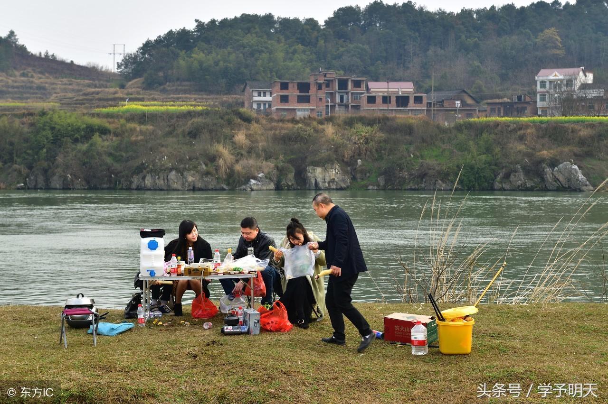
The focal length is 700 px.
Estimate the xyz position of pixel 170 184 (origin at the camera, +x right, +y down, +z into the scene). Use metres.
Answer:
(-10.51, -1.36, 54.72)

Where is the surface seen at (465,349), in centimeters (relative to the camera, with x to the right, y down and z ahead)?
(140, 128, 605)

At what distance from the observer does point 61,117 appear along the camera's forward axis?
6188 cm

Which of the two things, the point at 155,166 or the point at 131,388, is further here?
the point at 155,166

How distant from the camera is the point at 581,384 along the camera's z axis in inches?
203

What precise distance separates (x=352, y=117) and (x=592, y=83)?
3289cm

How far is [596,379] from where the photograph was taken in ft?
17.3

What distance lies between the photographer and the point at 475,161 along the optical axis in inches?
2142

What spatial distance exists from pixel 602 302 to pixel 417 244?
38.5 ft

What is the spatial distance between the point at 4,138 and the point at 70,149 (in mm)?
6105

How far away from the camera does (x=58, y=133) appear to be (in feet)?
197

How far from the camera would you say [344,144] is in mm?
58594

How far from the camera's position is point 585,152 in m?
55.3

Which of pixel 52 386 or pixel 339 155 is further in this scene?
pixel 339 155

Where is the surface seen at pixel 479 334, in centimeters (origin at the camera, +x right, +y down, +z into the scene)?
(172, 130, 684)

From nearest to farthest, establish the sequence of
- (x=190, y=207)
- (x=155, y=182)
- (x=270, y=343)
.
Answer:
(x=270, y=343) < (x=190, y=207) < (x=155, y=182)

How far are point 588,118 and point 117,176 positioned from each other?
41564mm

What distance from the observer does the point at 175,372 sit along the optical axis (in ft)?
18.3

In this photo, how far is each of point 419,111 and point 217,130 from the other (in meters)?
22.1

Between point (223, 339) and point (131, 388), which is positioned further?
point (223, 339)

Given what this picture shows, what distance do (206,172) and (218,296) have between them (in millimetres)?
43404

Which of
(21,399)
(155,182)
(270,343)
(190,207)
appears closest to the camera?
(21,399)

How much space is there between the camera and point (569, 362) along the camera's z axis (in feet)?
18.9
